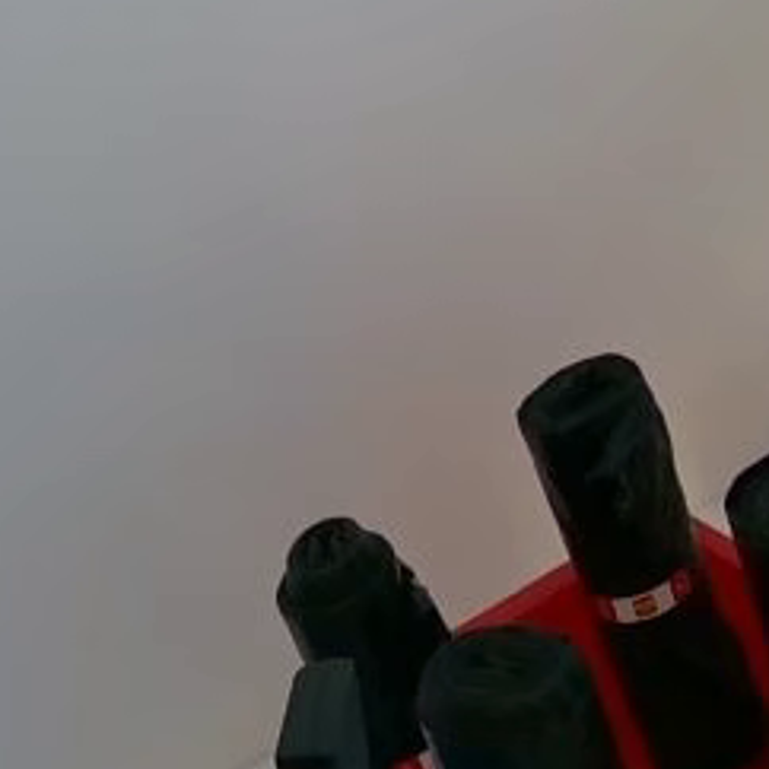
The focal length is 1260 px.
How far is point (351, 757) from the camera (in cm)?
16.9
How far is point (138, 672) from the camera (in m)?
0.51
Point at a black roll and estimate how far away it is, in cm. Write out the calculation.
Position in the image: (592, 424)
Edges: (591, 594), (697, 552)
Span in pixels = sqrt((697 - 591)**2 + (594 - 552)**2) = 114 px
Physical span ~ 3.8 cm
Depth = focal length * physical span / span in pixels = 1260 * 3.8 / 114 = 42.0 cm
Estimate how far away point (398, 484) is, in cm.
54.9
